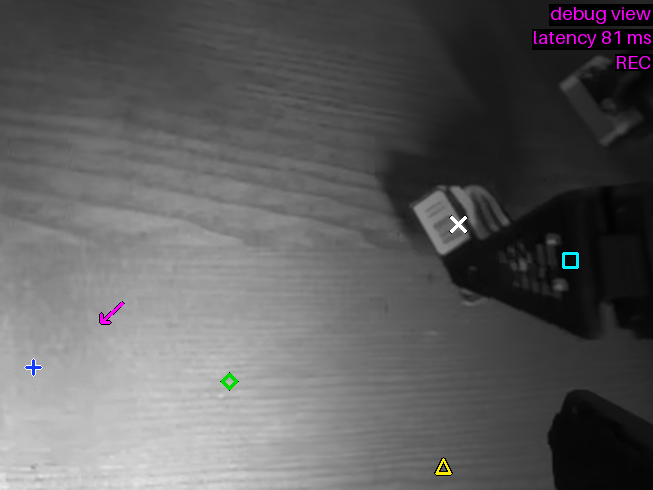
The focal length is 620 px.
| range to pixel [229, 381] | 0.341 metres |
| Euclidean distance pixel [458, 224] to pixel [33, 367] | 0.236 metres |
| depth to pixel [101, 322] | 0.313 metres |
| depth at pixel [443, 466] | 0.397 metres |
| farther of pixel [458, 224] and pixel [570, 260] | Pixel [458, 224] |
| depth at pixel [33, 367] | 0.296 metres |
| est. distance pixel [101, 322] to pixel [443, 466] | 0.228 metres |
